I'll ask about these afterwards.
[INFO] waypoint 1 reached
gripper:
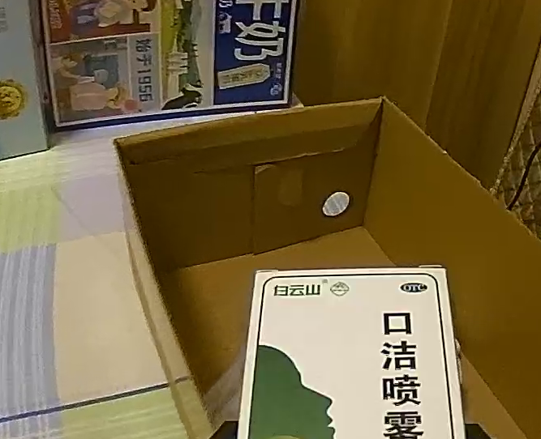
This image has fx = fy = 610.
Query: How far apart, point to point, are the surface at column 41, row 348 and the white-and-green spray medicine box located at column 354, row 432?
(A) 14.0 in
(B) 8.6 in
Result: (A)
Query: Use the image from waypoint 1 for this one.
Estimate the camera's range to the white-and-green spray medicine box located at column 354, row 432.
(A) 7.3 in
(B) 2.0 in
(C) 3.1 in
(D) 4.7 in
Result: (D)
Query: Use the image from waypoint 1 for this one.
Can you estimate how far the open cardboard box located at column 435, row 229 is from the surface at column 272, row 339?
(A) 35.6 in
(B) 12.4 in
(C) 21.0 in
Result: (B)
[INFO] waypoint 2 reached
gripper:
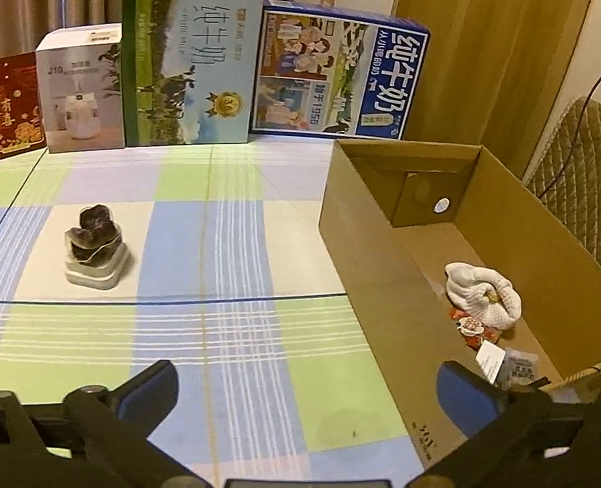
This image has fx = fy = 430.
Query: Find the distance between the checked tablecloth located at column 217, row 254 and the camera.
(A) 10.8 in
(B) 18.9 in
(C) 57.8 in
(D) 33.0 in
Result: (B)
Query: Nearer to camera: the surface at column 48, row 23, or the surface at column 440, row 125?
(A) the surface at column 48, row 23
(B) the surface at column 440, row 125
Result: (B)
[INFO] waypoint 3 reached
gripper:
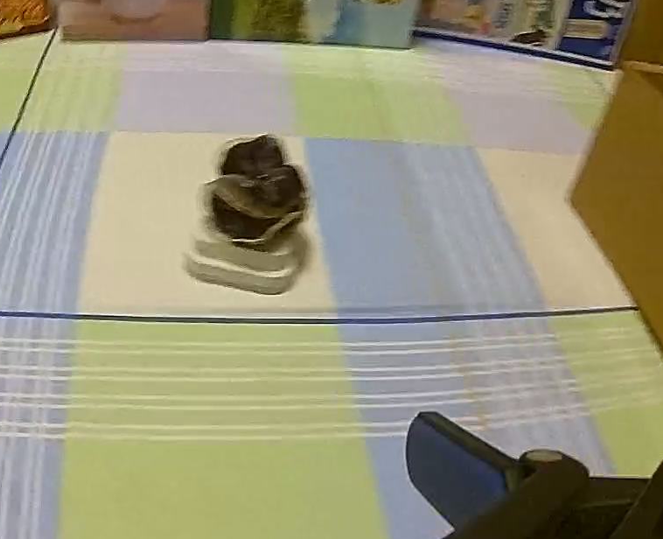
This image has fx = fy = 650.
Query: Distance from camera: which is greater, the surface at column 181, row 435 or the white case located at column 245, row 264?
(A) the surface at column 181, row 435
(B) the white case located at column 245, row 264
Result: (B)
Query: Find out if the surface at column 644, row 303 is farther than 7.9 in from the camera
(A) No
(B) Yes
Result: (B)
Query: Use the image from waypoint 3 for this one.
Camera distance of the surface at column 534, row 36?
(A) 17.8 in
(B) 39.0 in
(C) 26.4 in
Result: (C)
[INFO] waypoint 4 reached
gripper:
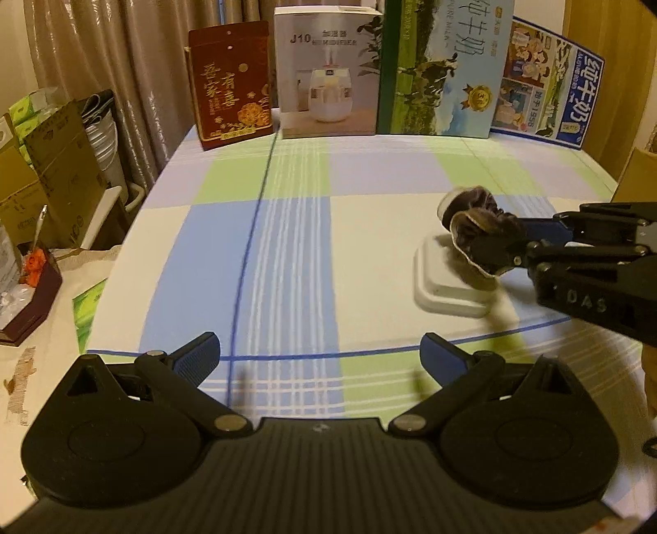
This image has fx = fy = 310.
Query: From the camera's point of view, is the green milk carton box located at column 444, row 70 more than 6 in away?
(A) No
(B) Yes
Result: (B)
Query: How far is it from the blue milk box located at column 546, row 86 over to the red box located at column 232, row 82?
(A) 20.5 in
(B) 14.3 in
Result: (A)
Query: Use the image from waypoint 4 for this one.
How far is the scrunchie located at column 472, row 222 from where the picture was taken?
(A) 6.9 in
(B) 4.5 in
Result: (A)
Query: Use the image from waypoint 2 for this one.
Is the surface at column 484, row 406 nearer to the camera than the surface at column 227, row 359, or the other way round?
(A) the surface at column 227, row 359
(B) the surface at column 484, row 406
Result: (B)
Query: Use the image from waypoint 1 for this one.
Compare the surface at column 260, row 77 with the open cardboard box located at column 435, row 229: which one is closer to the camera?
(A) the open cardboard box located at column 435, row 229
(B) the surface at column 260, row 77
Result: (A)
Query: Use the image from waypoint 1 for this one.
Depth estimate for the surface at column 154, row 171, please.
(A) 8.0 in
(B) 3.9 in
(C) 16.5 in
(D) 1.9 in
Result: (C)
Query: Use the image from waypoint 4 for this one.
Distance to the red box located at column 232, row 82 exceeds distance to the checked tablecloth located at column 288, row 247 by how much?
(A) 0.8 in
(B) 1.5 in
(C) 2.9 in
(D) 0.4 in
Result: (C)
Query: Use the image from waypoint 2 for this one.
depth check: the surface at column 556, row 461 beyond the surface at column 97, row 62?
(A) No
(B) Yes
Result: (A)
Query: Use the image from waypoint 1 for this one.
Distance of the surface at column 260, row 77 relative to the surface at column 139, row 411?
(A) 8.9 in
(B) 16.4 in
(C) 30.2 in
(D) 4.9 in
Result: (B)
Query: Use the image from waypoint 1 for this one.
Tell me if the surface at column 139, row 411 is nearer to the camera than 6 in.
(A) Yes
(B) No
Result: (B)
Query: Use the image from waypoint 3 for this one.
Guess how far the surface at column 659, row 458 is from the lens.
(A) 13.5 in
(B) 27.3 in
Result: (A)
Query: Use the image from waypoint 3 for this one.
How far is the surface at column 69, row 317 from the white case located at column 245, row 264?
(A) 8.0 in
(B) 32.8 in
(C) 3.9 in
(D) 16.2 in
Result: (C)
